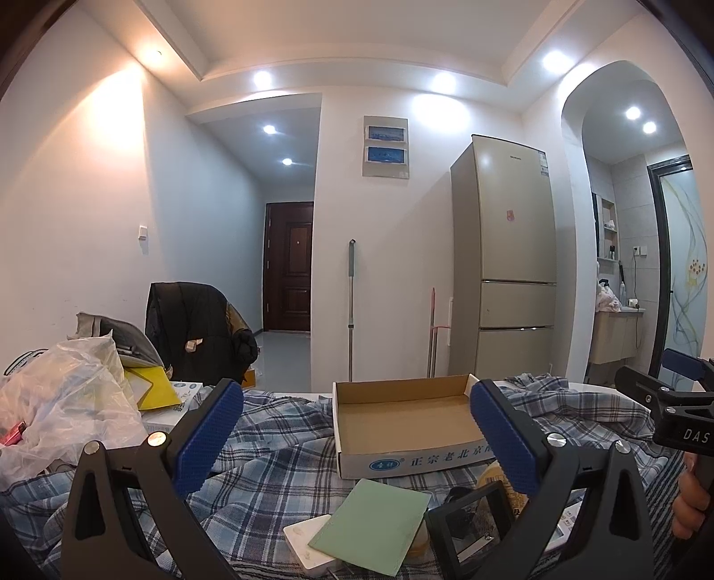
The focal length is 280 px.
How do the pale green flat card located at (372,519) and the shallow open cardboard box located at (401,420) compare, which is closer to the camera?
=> The pale green flat card.
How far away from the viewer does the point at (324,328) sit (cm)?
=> Approx. 177.8 cm.
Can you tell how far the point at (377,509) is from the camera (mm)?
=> Approx. 181 mm.
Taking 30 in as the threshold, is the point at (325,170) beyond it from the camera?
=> Yes.
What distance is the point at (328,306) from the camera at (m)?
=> Approx. 1.770 m.
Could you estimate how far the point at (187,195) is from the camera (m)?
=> Approx. 2.019 m.
